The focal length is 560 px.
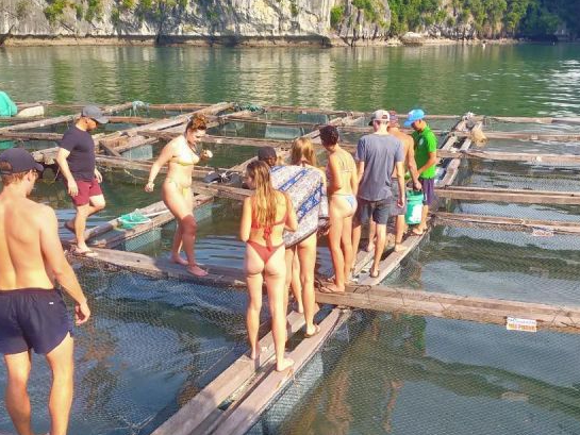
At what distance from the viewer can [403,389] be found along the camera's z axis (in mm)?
5872

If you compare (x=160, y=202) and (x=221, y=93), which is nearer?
(x=160, y=202)

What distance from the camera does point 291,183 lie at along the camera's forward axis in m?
5.20

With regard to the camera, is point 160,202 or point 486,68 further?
point 486,68

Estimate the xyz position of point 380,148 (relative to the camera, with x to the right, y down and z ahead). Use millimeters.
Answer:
(1103, -841, 6820)

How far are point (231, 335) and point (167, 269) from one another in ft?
4.91

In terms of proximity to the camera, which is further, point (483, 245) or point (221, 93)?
point (221, 93)

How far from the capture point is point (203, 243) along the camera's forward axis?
33.9 feet

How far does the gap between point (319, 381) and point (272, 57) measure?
62.2 m

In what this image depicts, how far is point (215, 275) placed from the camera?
24.1ft

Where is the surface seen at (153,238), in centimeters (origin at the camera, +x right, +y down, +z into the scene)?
(-238, 38, 979)

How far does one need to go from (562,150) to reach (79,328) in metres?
17.0

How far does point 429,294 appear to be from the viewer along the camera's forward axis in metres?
6.56

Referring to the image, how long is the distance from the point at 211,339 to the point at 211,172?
588 cm

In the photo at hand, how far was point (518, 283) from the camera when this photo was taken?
8597 mm

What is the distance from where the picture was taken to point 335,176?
20.7ft

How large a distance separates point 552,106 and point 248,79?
21328 millimetres

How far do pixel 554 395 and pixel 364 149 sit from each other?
3.46m

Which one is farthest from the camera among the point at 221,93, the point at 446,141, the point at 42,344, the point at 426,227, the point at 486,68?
the point at 486,68

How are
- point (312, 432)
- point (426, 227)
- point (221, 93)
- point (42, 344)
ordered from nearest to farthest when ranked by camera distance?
1. point (42, 344)
2. point (312, 432)
3. point (426, 227)
4. point (221, 93)

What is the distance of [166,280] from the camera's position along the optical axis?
25.1 feet

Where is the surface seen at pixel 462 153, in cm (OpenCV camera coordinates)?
(441, -163, 1429)

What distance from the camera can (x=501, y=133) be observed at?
55.0ft
